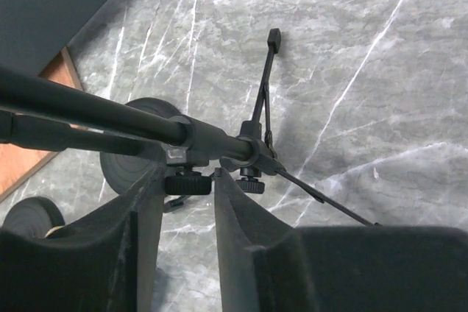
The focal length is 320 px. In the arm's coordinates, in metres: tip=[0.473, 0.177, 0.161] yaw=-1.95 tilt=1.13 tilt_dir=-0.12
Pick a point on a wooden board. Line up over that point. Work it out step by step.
Wooden board: pixel (6, 162)
Spot straight below the gripper: (187, 173)
Gap right in the picture ≈ -0.361 m
Gap up in the picture ≈ 0.034 m
Picture right, in the arm's axes = (cos(yaw), sin(yaw)) = (cos(-1.95), sin(-1.95)) = (-0.370, -0.929)
Picture up, in the arm's axes = (-sin(yaw), cos(yaw)) = (0.929, -0.370)
Move = gap right × picture right + gap up × picture up = -0.361 × (-0.370, -0.929) + 0.034 × (0.929, -0.370) = (0.165, 0.323) m
Goal = tip + move = (0.473, 0.177) + (0.165, 0.323) = (0.638, 0.500) m
Length of the move = √(0.165² + 0.323²) = 0.363 m
Lined up before the move (within 0.02 m)? 0.363 ≥ 0.02, so no
